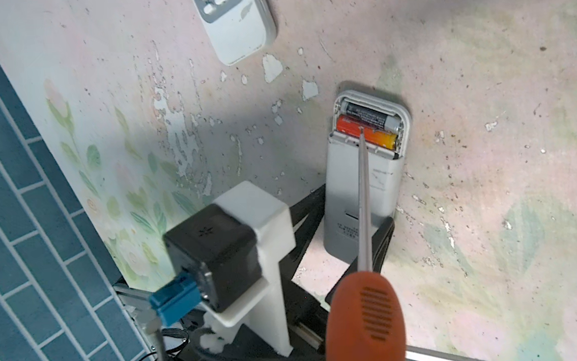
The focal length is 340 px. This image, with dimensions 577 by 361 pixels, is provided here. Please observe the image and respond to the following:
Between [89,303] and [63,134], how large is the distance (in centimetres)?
29.8

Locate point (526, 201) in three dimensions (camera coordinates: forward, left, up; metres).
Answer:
(0.185, -0.145, -0.012)

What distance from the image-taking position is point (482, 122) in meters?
0.186

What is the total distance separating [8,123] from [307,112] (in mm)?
574

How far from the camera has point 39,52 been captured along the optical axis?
49.6cm

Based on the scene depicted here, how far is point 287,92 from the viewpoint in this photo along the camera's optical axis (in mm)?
272

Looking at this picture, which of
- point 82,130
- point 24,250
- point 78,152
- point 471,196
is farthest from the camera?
point 24,250

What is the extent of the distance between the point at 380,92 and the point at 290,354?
0.164 m

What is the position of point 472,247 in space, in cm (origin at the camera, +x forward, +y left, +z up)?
(21.9, -13.0, -4.4)

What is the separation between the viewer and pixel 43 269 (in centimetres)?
65.3

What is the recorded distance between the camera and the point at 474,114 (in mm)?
187

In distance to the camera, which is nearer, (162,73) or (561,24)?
(561,24)

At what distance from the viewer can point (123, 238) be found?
0.596 m

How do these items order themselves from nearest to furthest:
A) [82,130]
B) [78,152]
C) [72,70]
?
[72,70] → [82,130] → [78,152]

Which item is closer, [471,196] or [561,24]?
[561,24]

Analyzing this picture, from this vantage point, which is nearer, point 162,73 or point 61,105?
point 162,73

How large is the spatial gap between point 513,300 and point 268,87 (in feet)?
0.773

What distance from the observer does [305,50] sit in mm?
247

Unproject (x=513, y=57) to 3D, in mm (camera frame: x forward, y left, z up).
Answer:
(164, -119, 61)

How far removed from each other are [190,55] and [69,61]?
212mm

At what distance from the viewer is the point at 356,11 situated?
8.34 inches

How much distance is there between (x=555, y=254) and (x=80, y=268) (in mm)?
729

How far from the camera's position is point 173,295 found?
0.146 m
